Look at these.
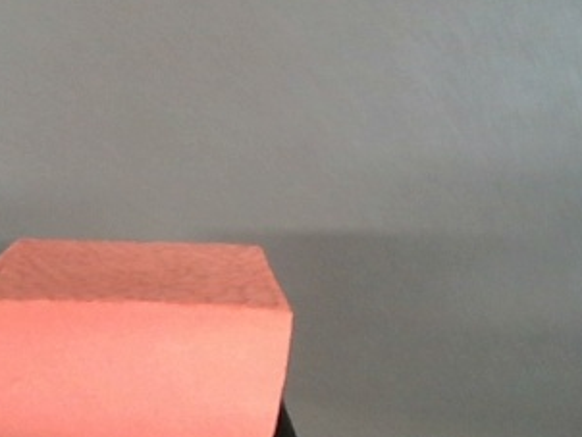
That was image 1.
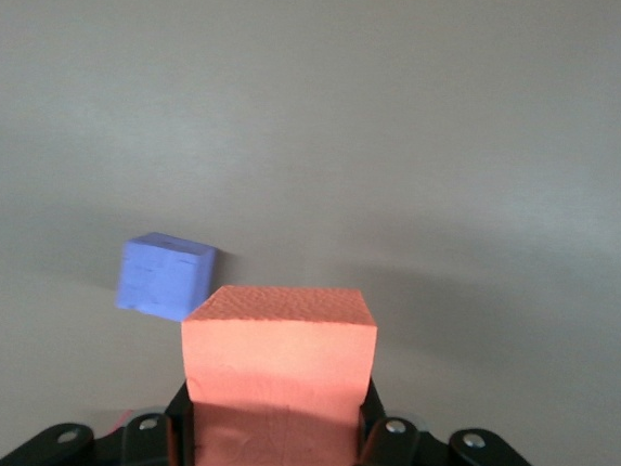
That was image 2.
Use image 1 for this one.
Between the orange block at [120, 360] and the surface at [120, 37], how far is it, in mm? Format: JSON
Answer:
{"answer_mm": 172}
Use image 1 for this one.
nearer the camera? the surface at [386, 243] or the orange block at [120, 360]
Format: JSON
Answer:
{"answer": "orange block at [120, 360]"}
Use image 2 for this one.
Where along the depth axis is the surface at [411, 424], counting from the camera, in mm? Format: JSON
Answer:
{"answer_mm": 114}
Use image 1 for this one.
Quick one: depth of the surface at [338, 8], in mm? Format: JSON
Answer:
{"answer_mm": 273}
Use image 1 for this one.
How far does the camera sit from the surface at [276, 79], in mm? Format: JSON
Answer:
{"answer_mm": 272}
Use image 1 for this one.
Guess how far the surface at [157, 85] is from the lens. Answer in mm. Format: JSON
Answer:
{"answer_mm": 267}
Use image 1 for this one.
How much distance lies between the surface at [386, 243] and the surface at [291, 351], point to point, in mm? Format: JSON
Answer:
{"answer_mm": 53}
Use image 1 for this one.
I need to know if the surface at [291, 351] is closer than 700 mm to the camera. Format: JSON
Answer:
{"answer": true}
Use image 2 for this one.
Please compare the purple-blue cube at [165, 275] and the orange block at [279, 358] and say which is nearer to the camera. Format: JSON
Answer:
{"answer": "orange block"}
